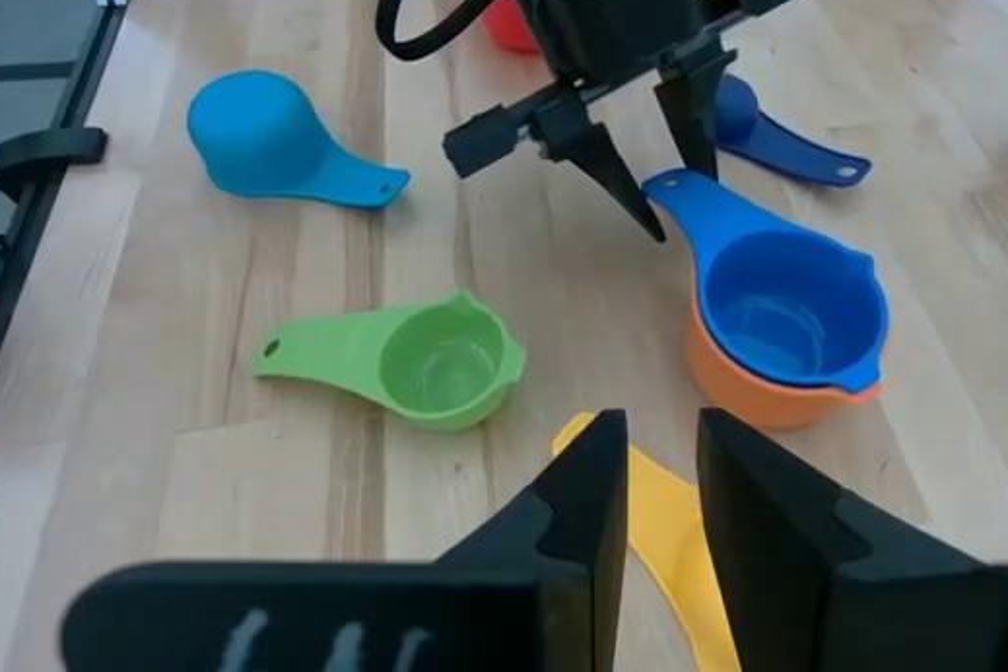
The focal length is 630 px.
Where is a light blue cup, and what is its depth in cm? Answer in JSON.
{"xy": [268, 148], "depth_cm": 34.2}
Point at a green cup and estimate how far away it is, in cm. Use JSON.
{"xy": [428, 360], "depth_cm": 29.5}
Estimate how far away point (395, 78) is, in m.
0.415
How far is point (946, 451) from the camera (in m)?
0.291
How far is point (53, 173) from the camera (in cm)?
36.3
